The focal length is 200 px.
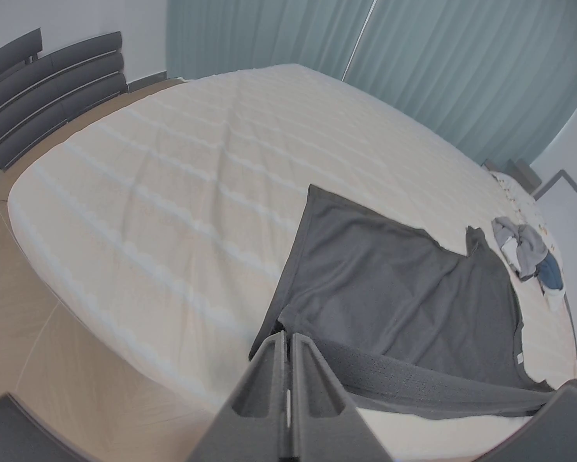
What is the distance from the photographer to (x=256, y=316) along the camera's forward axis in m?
0.198

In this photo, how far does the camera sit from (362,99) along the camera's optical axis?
859 millimetres

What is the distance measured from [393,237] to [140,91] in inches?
88.86

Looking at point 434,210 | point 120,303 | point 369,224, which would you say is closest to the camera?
point 120,303

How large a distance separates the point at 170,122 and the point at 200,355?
1.420 ft

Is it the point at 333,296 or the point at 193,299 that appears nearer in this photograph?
the point at 193,299

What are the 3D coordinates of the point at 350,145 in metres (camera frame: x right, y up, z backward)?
(0.156, 0.216, -0.478)

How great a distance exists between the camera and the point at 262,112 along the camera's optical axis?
469 millimetres

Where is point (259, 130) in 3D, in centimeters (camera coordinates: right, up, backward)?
(-6.3, 21.9, -41.1)

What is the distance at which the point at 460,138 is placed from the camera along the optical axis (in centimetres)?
116.1

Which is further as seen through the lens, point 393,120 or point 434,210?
point 393,120

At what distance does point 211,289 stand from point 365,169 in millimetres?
395

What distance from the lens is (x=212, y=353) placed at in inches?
6.53

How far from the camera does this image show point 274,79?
696 millimetres

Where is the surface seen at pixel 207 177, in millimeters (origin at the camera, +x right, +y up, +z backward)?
(-122, 81, -290)

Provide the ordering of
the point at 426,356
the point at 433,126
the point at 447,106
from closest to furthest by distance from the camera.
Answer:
the point at 426,356 < the point at 447,106 < the point at 433,126

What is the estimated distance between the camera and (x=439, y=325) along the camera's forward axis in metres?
0.235

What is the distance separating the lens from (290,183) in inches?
13.08

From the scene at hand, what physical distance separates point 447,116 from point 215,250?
1722mm

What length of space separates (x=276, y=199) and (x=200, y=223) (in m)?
0.117

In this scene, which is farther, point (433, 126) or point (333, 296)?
point (433, 126)

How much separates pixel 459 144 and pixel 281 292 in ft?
5.907

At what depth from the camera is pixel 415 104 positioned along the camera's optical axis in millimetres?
1138
